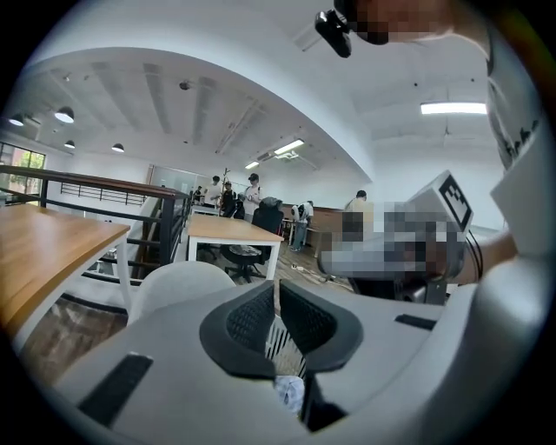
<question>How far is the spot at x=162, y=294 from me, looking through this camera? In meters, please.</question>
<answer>I'd say 0.23 m.</answer>
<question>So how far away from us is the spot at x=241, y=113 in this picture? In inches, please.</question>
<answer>It's about 115 in away.</answer>
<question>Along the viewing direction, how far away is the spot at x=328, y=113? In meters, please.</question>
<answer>Looks like 1.46 m.</answer>
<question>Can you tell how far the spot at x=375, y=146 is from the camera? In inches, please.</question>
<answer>102 in or so.</answer>
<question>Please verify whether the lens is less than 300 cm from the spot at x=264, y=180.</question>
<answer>no</answer>
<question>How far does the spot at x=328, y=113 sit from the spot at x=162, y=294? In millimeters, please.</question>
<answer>Roughly 2294 mm in a straight line.</answer>
